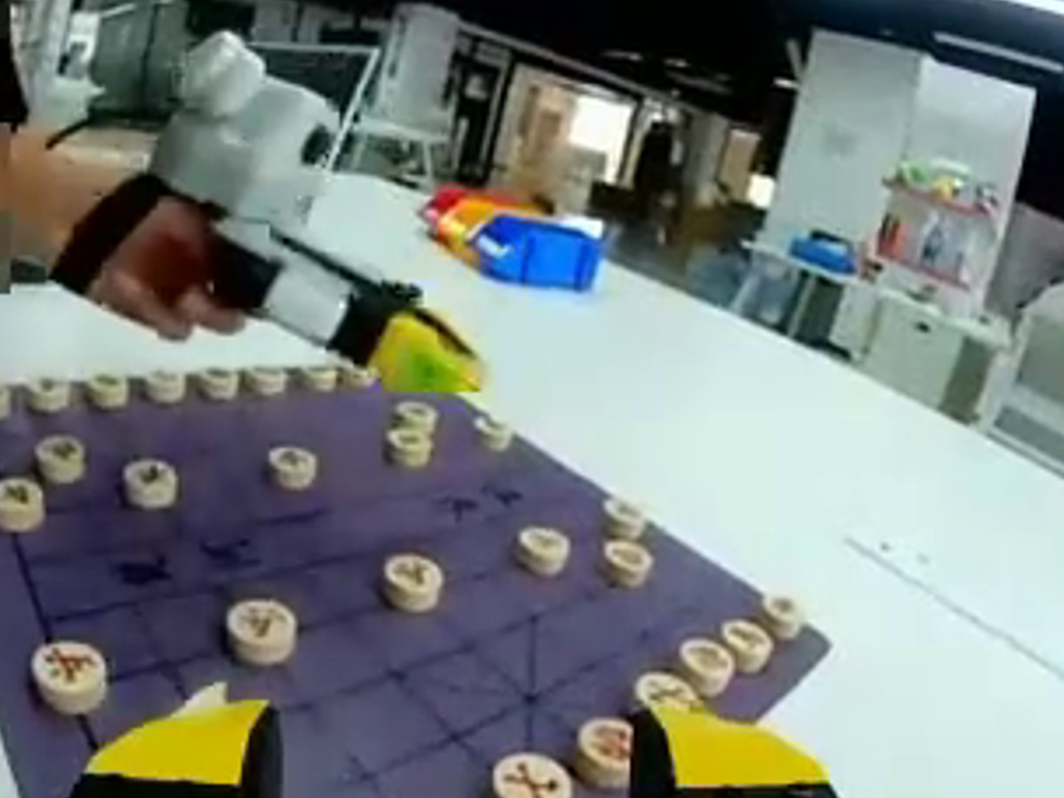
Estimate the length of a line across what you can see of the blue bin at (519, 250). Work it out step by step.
True size ≈ 18.6 cm
Edges: (474, 240), (601, 265)
Size in pixels = √((601 − 474)² + (265 − 240)²) = 129 px
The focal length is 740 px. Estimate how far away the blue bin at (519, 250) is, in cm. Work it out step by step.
Depth = focal length × true size ÷ size in pixels = 740 × 18.6 ÷ 129 = 106.7 cm
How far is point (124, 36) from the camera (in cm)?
504.6
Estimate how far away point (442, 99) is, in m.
5.468
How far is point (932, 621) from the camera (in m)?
0.379
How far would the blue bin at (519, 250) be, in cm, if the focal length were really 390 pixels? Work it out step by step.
Depth = focal length × true size ÷ size in pixels = 390 × 18.6 ÷ 129 = 56.2 cm
